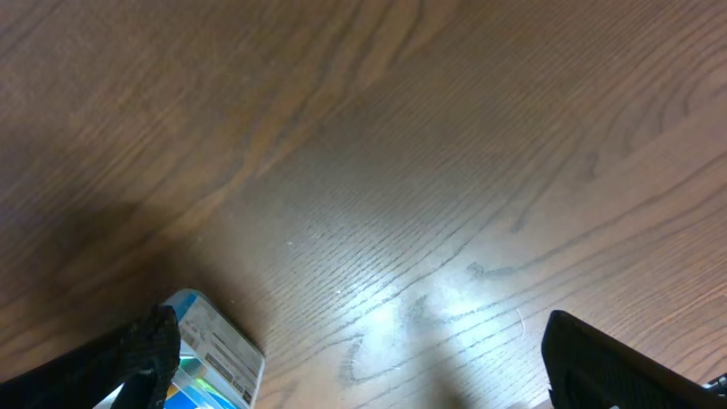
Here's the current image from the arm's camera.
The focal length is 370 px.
Report the depth value at the spot at (216,280). Reply in plain English. It's roughly 0.341 meters from the lens.
Report the depth value at the spot at (142,234). Reply in plain English. It's roughly 0.328 meters from the lens.
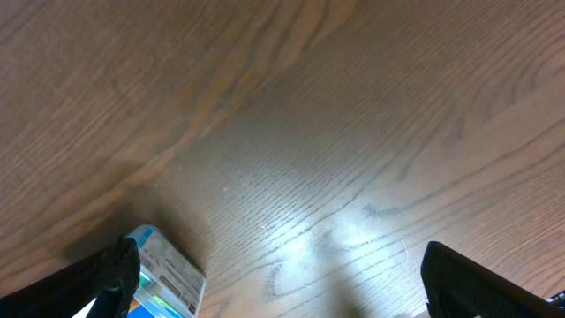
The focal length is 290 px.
Report the depth value at the spot at (327,204). Reply in plain English. It's roughly 0.337 meters from the lens.
Report the depth value at the spot at (444,30). Reply in plain English. It's roughly 0.281 meters from the lens.
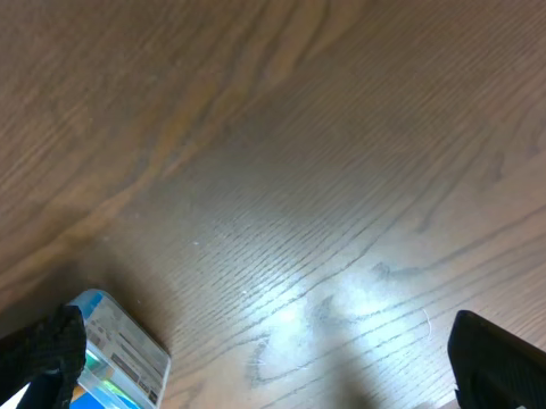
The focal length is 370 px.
Report the depth value at the spot at (233,302). Reply in plain English. It's roughly 0.348 meters from the lens.
Report the depth value at the spot at (234,341). Reply in plain English. It's roughly 0.362 meters from the lens.
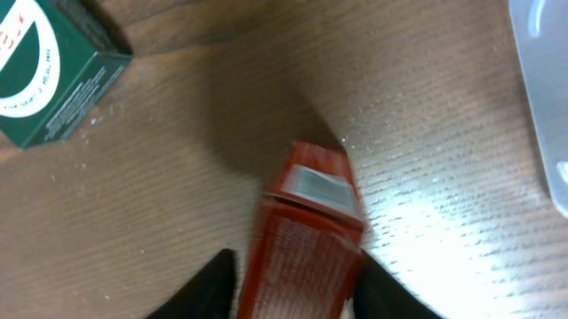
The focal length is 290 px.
Report the depth value at the spot at (382,68). Reply in plain English. It's roughly 0.124 meters from the lens.
Report the depth value at the spot at (209,202). Reply in plain English. It's roughly 0.153 meters from the lens.
